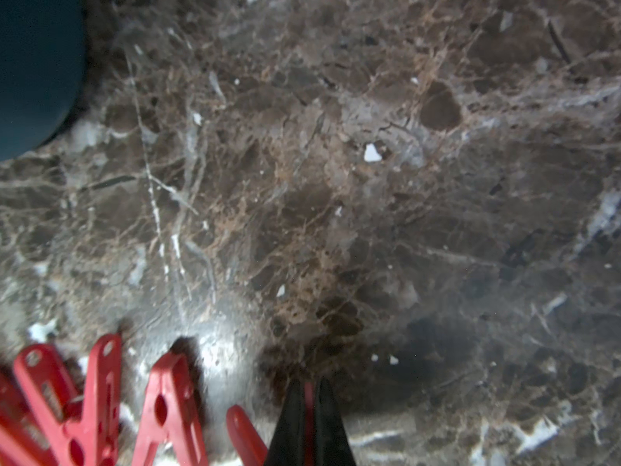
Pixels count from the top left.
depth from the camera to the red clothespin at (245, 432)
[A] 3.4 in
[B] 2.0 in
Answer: [A]
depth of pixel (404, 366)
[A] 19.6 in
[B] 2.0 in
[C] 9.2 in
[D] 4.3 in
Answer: [D]
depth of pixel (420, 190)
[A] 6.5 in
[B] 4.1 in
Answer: [B]
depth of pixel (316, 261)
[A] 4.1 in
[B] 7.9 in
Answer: [A]
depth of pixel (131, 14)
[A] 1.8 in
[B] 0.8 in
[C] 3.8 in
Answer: [C]
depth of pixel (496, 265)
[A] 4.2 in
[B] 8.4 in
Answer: [A]
